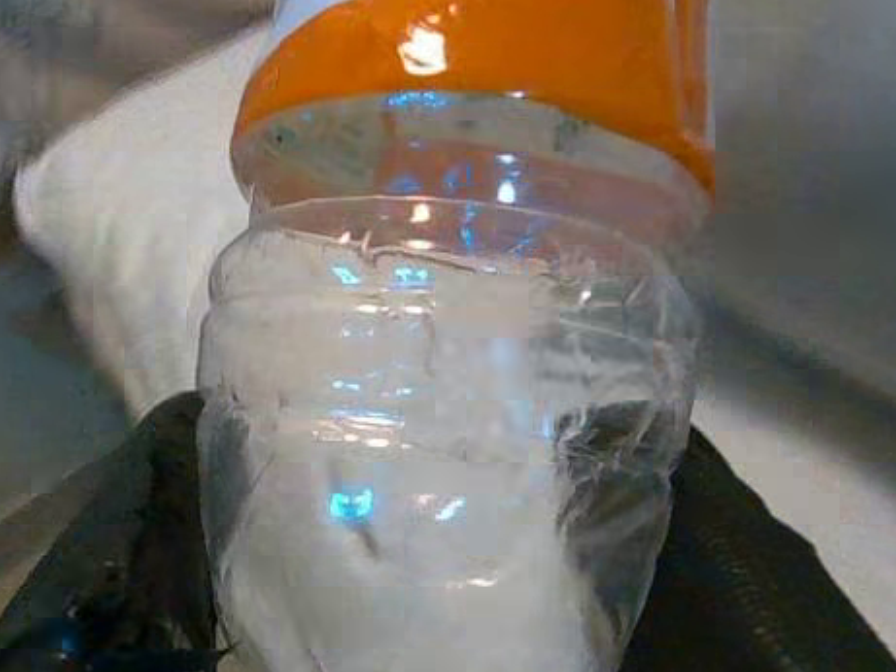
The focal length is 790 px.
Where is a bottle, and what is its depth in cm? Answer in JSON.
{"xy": [473, 597], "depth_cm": 6.6}
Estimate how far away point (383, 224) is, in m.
0.069
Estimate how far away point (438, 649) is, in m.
0.067
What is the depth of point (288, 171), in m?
0.077
